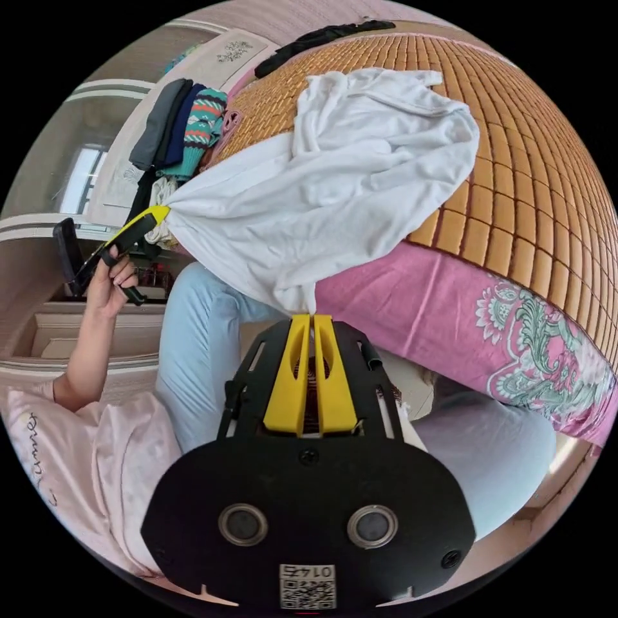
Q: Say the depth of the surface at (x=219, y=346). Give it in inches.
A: Approximately 11.6 in.
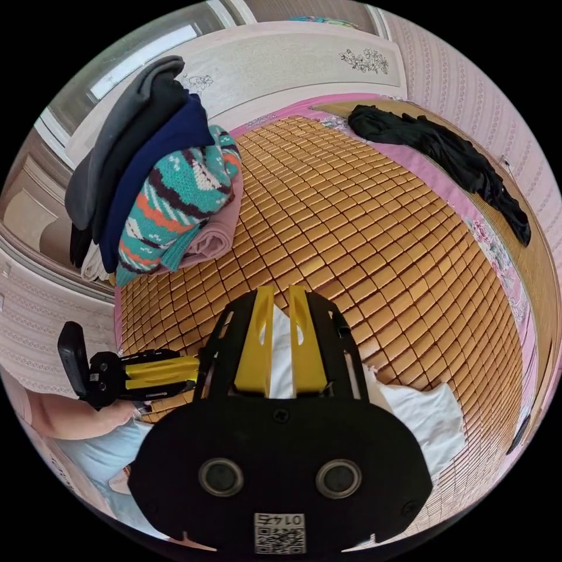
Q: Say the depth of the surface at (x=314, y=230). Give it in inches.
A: Approximately 10.1 in.
